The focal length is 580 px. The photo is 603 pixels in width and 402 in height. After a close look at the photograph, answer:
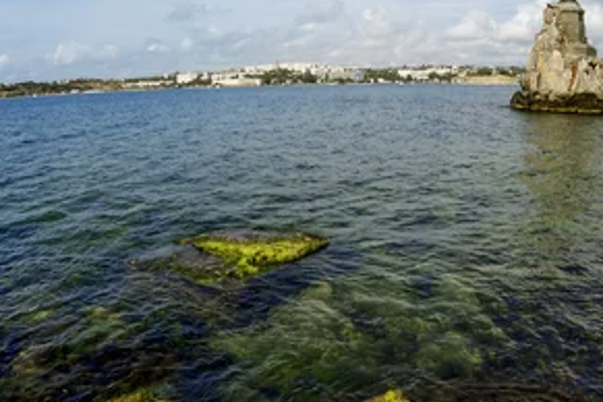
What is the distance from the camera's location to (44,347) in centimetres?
1416

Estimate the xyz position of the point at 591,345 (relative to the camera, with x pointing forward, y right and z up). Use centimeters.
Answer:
(1240, 634, -313)

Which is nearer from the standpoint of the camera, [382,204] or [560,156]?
[382,204]

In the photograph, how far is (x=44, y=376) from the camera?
12.8 meters

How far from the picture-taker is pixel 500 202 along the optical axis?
2649 centimetres

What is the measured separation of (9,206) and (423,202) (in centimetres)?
2066

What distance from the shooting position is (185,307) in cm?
1584

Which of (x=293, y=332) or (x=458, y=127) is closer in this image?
(x=293, y=332)

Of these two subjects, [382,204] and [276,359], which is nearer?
[276,359]

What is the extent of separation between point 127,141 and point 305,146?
20.2 m

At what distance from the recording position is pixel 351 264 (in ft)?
61.0

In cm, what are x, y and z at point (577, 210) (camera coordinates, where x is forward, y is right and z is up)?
(2438, 1207, -42)

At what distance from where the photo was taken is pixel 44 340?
14497 mm

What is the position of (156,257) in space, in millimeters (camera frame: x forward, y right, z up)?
(20190, -4745, -1828)

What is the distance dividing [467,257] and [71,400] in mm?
12077

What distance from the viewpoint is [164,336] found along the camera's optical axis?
559 inches

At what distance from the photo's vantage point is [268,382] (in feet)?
39.0

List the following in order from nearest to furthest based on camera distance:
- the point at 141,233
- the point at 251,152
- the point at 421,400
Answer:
the point at 421,400
the point at 141,233
the point at 251,152

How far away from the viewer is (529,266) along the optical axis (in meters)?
17.6

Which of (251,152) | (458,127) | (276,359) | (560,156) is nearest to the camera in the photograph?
(276,359)

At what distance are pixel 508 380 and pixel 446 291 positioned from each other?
190 inches

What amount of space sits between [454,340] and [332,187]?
19.1 m

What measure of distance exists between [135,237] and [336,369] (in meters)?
13.2
